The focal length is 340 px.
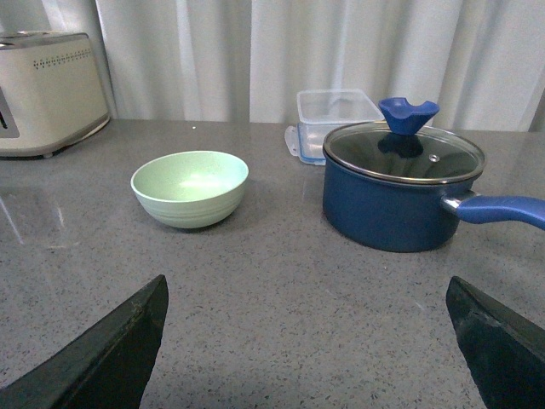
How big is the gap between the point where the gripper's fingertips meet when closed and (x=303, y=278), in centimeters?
22.8

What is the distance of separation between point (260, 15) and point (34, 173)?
1.578ft

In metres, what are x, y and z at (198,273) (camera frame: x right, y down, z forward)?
(-0.072, 0.063, 0.327)

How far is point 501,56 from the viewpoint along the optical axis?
0.640 metres

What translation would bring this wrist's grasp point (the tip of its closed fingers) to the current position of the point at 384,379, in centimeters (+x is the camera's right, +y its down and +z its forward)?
(7.0, 9.7, 13.5)

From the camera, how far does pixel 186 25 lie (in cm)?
65.5

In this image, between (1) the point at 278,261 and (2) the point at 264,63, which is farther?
(2) the point at 264,63

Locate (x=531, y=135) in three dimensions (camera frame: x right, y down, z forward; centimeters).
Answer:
(53.1, -15.1, 68.9)

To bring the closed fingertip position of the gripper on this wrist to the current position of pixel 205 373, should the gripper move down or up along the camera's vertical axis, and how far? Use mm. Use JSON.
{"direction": "down", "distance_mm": 95}

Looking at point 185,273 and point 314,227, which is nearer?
point 185,273

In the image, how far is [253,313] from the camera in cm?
28.6

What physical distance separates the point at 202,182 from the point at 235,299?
198 millimetres

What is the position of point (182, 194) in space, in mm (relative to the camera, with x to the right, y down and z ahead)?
(-117, -18, 438)

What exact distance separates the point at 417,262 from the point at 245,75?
0.549 m

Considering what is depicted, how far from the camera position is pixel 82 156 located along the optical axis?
0.581 m

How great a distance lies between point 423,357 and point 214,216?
234 millimetres

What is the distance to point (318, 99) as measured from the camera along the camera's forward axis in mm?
708

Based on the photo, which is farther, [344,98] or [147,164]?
[344,98]

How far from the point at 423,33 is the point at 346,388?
2.110 feet

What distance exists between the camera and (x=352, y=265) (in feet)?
1.114

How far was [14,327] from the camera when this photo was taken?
27.2cm

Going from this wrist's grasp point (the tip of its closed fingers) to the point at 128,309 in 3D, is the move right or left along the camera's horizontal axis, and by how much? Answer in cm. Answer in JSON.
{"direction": "left", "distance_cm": 4.3}

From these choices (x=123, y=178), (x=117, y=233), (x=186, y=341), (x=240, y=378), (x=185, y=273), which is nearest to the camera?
(x=240, y=378)

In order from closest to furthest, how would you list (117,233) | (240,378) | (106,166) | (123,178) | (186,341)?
(240,378)
(186,341)
(117,233)
(123,178)
(106,166)

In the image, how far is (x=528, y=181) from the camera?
513mm

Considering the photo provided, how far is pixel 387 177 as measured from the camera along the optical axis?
0.311 meters

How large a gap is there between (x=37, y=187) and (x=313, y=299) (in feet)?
1.419
